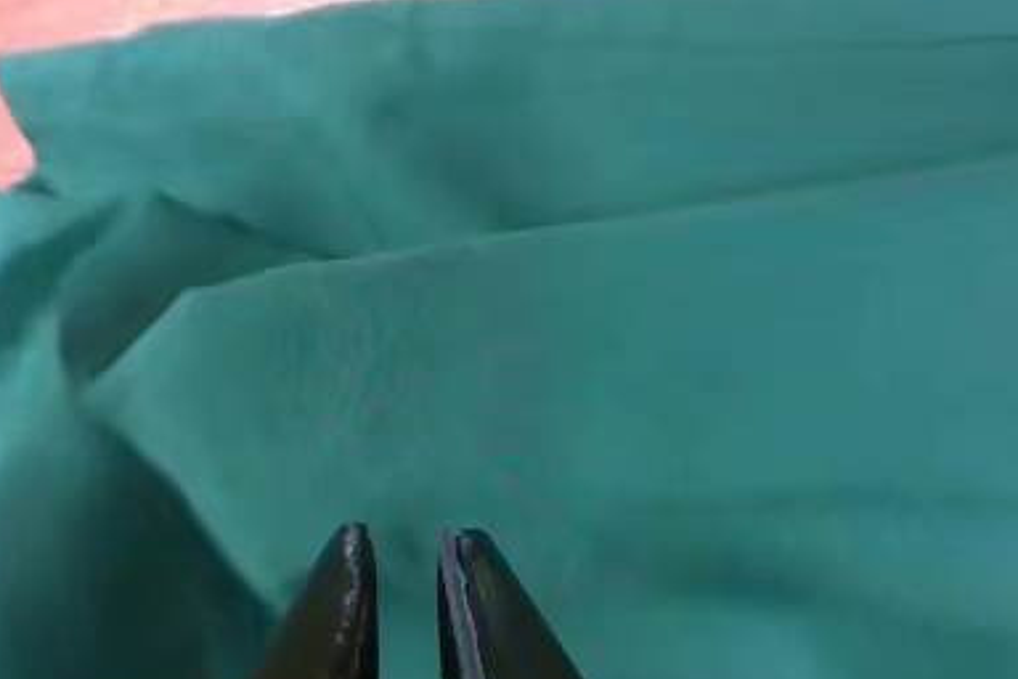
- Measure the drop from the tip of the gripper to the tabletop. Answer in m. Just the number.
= 0.079
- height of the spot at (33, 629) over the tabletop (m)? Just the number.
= 0.031
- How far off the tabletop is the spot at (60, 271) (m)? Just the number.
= 0.000
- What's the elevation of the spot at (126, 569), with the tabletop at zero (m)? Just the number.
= 0.017
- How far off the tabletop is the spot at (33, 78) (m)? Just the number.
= 0.016
